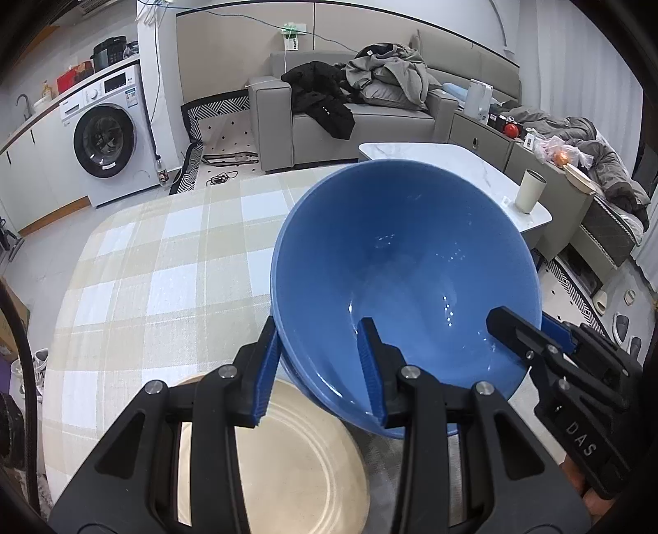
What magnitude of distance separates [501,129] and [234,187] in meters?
1.645

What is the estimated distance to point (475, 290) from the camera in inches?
7.14

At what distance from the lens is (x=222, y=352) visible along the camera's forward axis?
0.309 metres

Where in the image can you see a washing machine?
[107,139]

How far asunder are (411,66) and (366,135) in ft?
2.676

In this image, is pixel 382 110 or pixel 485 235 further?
pixel 382 110

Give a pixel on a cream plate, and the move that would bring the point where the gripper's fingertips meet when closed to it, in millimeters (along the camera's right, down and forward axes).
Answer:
[287, 464], offset (-33, 186, 74)

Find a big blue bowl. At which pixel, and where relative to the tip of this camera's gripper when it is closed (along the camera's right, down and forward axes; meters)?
[405, 263], offset (0.077, -0.032, 0.083)

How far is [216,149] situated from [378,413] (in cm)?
255.7

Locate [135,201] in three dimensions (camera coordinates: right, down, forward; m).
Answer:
(-1.397, -0.444, 1.515)

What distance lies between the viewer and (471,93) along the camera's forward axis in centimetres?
121.7

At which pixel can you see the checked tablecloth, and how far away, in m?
(164, 263), 0.417 m

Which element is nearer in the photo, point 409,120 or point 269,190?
point 269,190

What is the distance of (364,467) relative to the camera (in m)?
0.188

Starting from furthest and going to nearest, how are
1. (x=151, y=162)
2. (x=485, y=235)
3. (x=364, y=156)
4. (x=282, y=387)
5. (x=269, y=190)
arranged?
(x=151, y=162) → (x=364, y=156) → (x=269, y=190) → (x=282, y=387) → (x=485, y=235)

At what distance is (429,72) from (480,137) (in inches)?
49.39

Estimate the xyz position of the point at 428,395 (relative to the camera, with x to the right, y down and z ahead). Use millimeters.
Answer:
(34, 42, 65)

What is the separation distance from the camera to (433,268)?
0.206 m

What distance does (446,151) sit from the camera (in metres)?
1.174

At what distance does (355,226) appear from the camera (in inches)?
7.93

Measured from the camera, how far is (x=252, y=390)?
2.92 inches
